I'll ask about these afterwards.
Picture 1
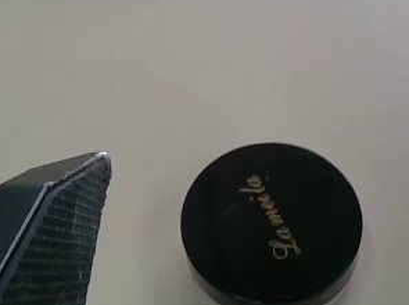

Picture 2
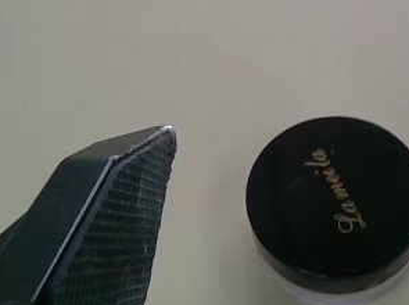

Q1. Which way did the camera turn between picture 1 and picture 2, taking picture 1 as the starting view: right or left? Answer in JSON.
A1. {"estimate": "left"}

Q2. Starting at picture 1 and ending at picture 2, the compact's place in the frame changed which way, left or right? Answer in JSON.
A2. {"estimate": "right"}

